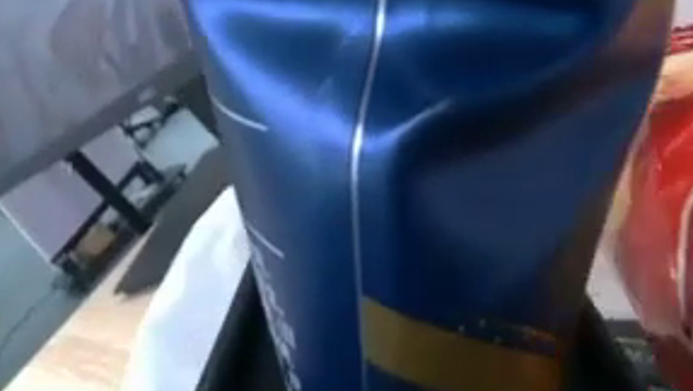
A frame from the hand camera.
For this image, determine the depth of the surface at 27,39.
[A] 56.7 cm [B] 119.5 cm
[A] 56.7 cm

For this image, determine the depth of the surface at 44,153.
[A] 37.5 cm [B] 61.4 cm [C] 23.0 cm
[B] 61.4 cm

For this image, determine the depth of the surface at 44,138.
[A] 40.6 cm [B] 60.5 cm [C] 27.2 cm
[B] 60.5 cm

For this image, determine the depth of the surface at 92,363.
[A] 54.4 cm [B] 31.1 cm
[A] 54.4 cm

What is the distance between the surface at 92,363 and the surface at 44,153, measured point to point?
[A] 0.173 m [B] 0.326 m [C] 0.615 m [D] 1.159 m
[A] 0.173 m

